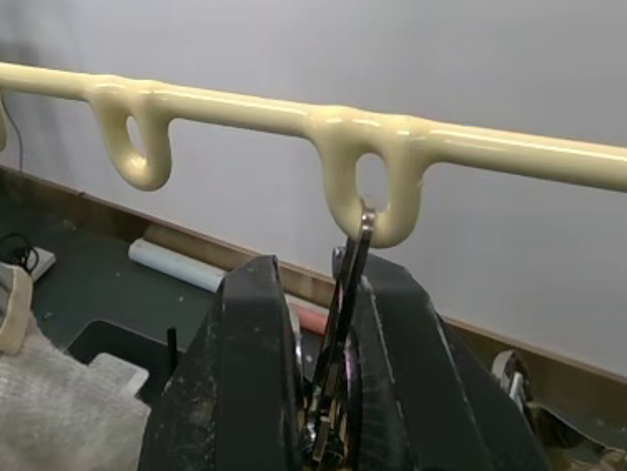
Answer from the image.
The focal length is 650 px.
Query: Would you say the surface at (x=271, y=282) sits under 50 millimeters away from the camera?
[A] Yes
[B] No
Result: [B]
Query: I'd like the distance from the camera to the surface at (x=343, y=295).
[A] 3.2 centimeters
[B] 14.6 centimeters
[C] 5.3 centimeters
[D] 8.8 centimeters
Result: [D]
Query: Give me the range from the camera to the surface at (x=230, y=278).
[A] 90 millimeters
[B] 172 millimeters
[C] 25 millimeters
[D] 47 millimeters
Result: [A]
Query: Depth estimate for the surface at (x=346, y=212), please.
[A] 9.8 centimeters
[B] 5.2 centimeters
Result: [A]
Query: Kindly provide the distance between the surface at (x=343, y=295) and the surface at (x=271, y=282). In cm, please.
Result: 1.0 centimeters.
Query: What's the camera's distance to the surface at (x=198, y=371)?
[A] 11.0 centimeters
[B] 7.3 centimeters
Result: [B]
